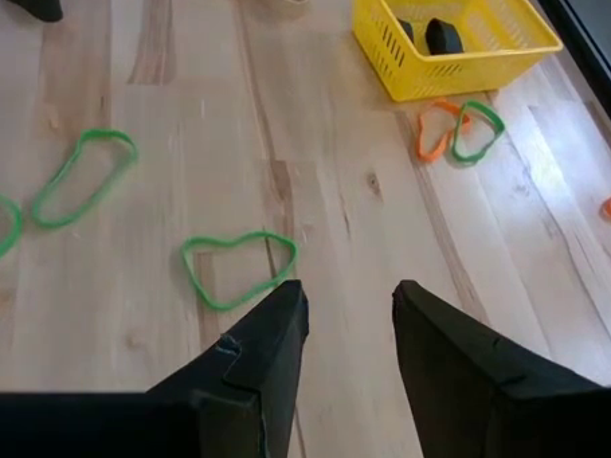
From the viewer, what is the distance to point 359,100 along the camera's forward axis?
13.60 inches

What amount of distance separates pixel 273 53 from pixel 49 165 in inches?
7.28

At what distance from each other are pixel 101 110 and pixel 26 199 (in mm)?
75

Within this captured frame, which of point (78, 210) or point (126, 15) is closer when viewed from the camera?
point (78, 210)

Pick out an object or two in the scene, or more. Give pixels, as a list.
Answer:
- green band (234, 270)

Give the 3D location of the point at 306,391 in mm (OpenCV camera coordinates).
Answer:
(1, 87, 234)

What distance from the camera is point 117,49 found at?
310 millimetres

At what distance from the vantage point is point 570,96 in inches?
16.60

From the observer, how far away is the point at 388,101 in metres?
0.353

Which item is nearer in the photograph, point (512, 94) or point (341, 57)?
point (341, 57)

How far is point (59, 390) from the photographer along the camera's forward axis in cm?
20.7

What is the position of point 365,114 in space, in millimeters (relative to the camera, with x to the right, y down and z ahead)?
(48, -89, 340)

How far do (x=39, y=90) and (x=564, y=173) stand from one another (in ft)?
1.322

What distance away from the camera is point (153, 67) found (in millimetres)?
311

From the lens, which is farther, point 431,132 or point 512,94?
point 512,94

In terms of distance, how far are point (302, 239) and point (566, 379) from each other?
219 mm

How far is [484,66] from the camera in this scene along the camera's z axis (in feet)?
1.103

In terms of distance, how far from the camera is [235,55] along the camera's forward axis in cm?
33.5
